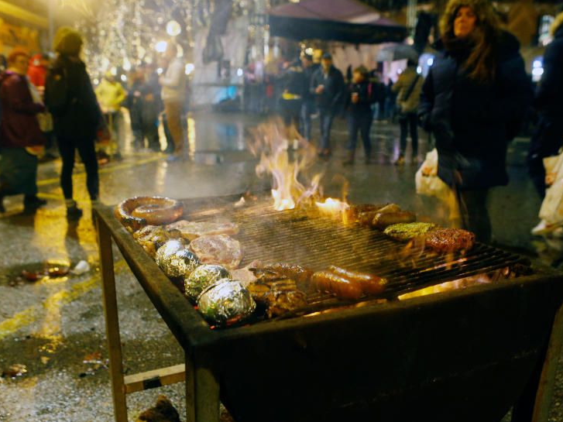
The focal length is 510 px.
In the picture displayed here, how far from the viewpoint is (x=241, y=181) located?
884 cm

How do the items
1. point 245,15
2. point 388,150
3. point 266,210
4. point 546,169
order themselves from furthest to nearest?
point 245,15 → point 388,150 → point 546,169 → point 266,210

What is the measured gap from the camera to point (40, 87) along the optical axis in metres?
9.01

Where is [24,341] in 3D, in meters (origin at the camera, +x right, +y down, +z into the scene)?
(-1.80, 0.91, 3.59)

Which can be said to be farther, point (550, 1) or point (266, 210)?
point (550, 1)

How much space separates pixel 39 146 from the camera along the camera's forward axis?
7082mm

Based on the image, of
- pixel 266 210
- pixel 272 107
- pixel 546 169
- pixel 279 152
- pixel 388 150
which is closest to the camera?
pixel 266 210

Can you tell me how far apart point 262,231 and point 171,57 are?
393 inches

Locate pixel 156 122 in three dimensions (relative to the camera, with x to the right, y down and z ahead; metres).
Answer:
(-3.26, -2.31, 13.27)

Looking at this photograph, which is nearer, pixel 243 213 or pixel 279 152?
pixel 243 213

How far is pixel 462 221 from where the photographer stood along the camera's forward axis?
4.09 m

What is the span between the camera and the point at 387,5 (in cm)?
3584

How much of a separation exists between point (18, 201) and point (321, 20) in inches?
349

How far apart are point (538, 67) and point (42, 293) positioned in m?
23.3

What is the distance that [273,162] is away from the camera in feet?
10.8

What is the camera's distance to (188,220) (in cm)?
264

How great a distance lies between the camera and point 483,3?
3.62 meters

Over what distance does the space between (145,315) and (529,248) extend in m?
4.02

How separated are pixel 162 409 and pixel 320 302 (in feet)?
5.05

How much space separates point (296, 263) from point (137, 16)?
4893 centimetres

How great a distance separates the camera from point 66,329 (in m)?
3.79

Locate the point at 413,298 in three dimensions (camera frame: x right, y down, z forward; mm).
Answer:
(395, 260, 1545)

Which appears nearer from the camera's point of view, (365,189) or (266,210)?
(266,210)
